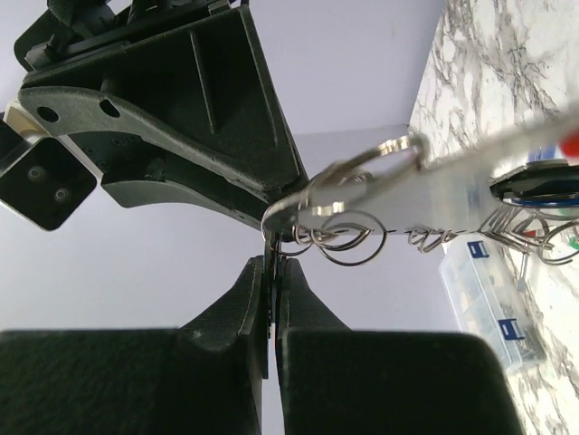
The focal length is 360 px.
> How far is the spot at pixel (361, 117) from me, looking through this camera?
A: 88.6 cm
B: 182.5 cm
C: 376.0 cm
A: 88.6 cm
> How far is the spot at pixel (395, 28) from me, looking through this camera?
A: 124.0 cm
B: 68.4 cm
B: 68.4 cm
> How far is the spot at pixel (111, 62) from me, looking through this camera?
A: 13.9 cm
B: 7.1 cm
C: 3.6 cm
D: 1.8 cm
A: 13.9 cm
